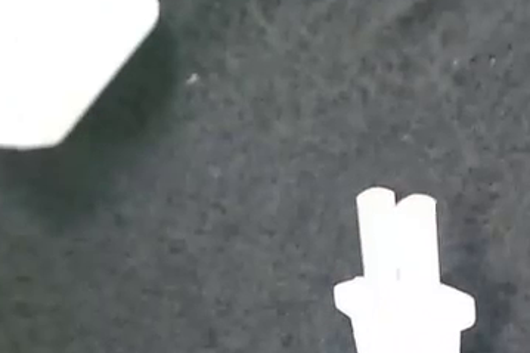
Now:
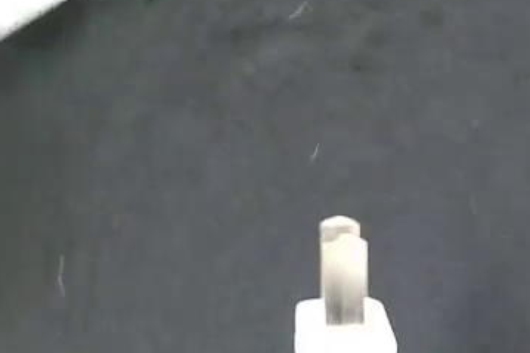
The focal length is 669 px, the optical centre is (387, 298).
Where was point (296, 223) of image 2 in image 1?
out of view
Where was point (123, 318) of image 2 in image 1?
out of view
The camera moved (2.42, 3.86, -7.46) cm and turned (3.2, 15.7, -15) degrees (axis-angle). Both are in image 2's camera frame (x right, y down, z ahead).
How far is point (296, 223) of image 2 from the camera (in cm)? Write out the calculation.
In image 1: out of view, so can't triangulate
Depth ≈ 19.6 cm
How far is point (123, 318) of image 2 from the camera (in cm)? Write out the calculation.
In image 1: out of view, so can't triangulate
Depth ≈ 19.3 cm
